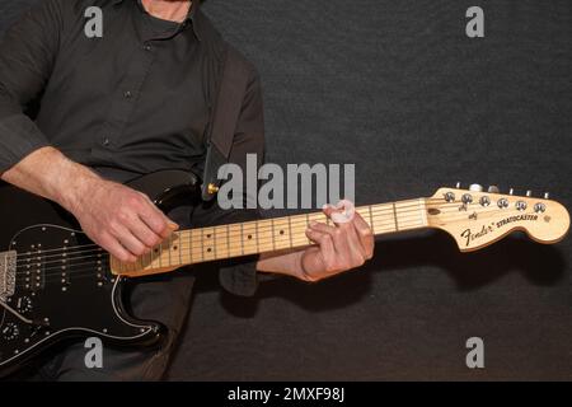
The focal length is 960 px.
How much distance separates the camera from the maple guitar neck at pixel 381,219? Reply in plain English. Along the camera's viewing axis, the maple guitar neck at pixel 381,219 is 1.39 m out.
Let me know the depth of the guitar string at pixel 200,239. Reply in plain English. The distance from the camera to the guitar string at pixel 200,239 comes out to 1.46 m.
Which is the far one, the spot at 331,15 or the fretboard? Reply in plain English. Comparing the fretboard and the spot at 331,15, the more distant object is the spot at 331,15.
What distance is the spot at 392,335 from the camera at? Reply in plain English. The camera sees the spot at 392,335 at a depth of 1.84 m.
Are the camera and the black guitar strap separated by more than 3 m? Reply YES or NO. NO
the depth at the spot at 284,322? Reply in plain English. The z-distance from the camera to the spot at 284,322 is 1.85 m.
